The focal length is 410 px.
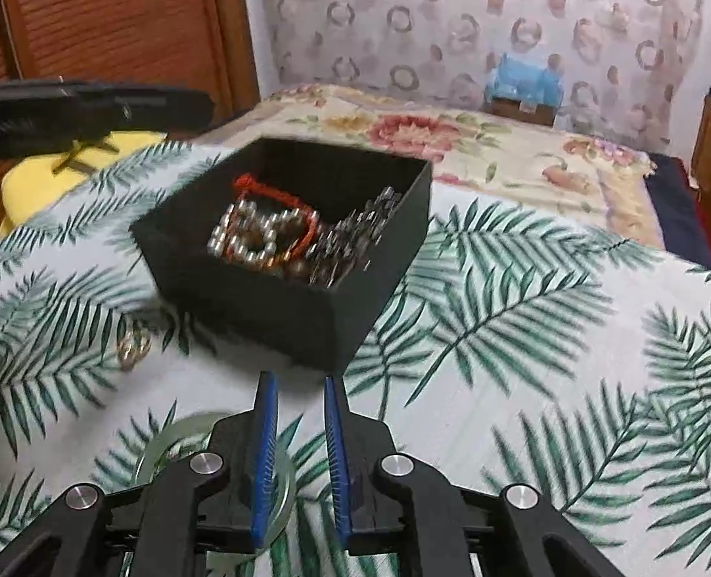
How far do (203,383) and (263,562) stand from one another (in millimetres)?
95

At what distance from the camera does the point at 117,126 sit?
0.111m

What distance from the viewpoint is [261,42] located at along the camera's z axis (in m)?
1.990

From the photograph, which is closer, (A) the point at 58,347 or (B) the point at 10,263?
(A) the point at 58,347

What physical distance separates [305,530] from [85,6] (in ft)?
3.728

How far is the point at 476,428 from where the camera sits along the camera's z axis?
166 mm

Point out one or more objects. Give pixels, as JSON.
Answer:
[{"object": "silver chain", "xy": [357, 238]}, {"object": "pale green bangle", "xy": [170, 440]}]

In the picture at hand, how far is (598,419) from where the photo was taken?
0.162 meters

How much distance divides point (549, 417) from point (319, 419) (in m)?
0.107

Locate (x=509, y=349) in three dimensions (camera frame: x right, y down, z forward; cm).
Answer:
(8.0, 3.1, 19.7)

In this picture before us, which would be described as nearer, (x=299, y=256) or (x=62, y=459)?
(x=62, y=459)

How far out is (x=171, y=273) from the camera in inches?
7.88

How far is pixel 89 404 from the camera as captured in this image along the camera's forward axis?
0.174m

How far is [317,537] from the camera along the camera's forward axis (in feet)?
0.436

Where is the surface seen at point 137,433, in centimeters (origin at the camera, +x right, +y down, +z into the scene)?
(-10.2, 7.0, 16.4)

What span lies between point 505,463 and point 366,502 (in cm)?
10.8

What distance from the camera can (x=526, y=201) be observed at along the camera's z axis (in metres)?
0.842

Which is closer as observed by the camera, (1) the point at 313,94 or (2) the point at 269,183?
(2) the point at 269,183
